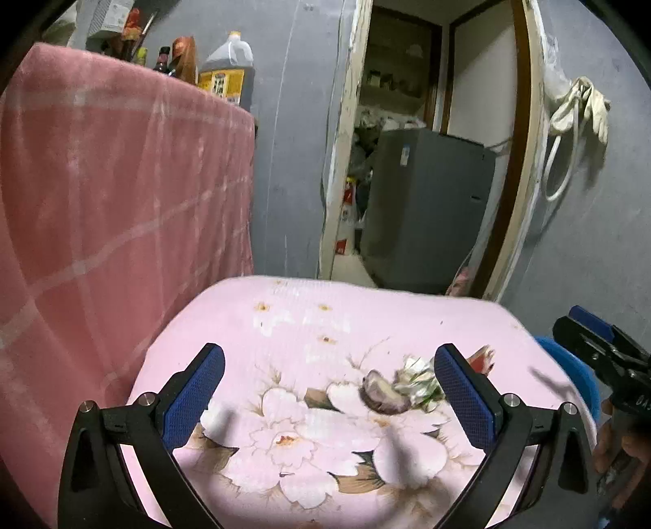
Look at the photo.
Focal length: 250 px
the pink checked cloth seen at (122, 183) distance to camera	129 mm
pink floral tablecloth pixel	(309, 326)
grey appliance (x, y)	(423, 204)
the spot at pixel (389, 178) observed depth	1197 mm
